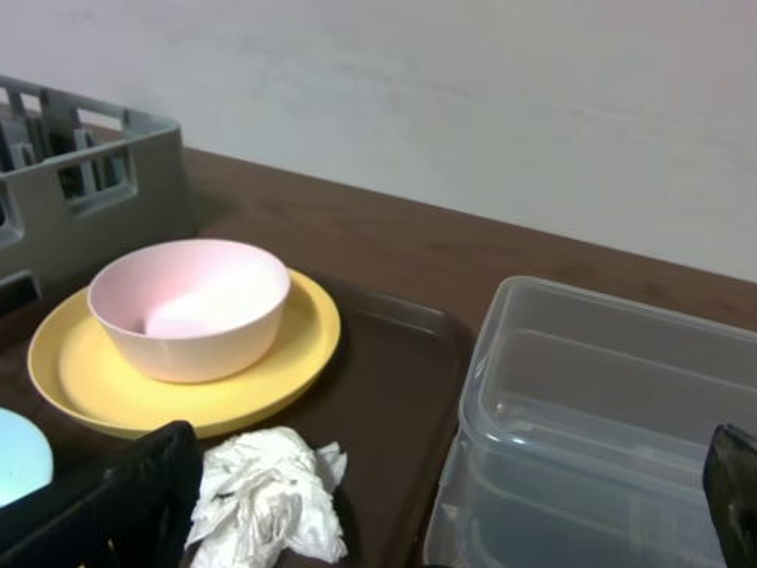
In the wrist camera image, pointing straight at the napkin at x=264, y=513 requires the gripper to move down.
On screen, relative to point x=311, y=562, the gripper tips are higher.
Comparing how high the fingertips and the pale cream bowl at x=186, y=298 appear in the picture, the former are lower.
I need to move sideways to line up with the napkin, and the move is 8.2 cm left.
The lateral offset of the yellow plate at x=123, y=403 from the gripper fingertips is 18.8 cm left.
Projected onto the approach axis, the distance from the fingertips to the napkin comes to 9.1 cm.
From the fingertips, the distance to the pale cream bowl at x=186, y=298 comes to 32.8 cm.
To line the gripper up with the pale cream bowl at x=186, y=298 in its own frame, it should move 18.7 cm left and 9.1 cm down.
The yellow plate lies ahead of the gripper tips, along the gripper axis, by 16.5 cm.
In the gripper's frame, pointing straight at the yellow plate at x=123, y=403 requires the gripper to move down.
